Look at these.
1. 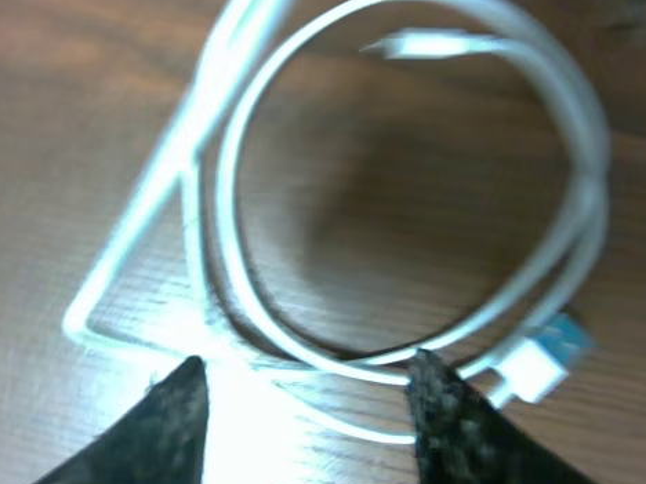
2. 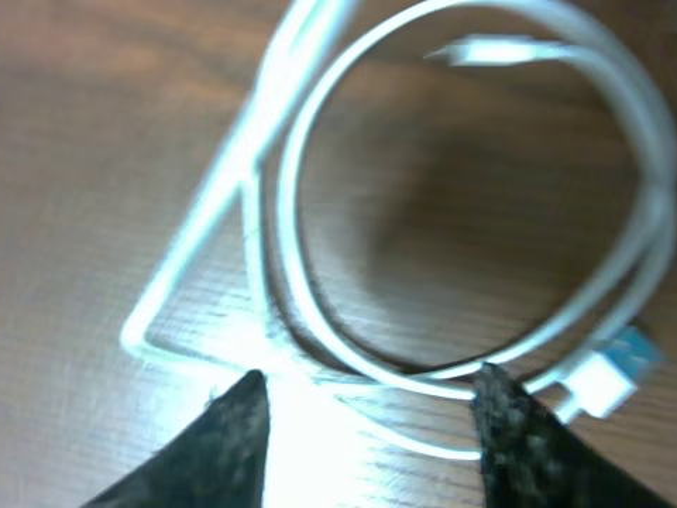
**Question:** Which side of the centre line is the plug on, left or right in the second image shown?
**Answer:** right

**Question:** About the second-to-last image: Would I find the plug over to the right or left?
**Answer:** right

